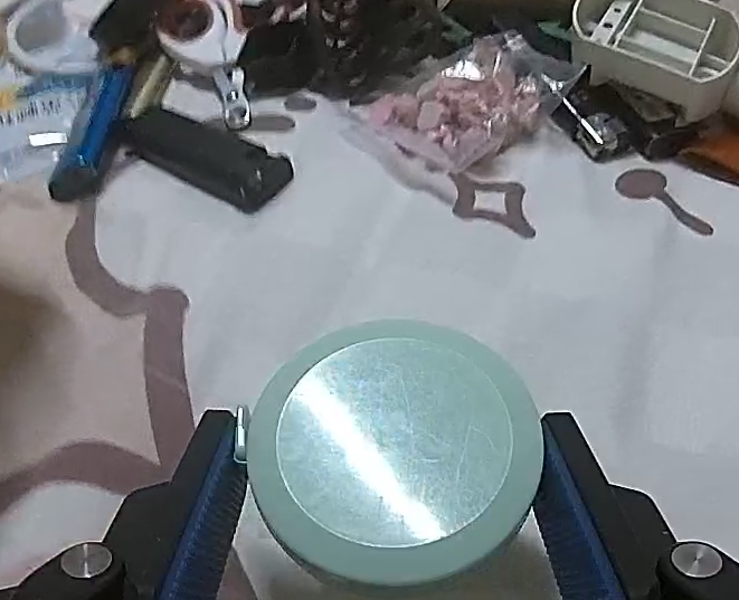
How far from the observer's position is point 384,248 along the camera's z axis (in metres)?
0.201

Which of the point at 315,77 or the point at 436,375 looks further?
the point at 315,77

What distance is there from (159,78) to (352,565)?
238 millimetres

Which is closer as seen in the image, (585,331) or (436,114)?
(585,331)

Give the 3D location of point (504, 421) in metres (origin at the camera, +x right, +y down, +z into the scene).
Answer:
(0.022, 0.020, 0.110)

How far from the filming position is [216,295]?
19.4 centimetres

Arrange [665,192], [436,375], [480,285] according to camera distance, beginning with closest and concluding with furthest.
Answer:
[436,375] → [480,285] → [665,192]

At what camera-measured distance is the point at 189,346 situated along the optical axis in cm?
18.1

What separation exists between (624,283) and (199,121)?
0.158 m

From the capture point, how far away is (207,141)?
0.233m

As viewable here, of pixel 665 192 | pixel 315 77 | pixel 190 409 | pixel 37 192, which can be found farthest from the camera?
pixel 315 77

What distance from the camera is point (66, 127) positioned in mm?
263

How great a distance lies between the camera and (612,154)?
0.226 metres

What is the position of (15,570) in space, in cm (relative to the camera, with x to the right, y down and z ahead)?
(-8.3, 6.5, 13.9)

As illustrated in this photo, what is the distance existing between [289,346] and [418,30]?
133mm

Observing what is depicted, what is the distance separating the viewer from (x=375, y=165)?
228 mm

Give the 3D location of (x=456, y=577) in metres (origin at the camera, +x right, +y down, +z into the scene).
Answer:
(0.013, 0.041, 0.097)

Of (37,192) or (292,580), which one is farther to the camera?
(37,192)

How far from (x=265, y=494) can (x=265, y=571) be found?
1.69 inches

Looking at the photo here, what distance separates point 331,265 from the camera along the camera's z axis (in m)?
0.199

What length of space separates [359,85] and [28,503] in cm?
18.8

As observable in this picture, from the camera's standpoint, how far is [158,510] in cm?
9.0

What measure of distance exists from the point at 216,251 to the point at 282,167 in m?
0.038
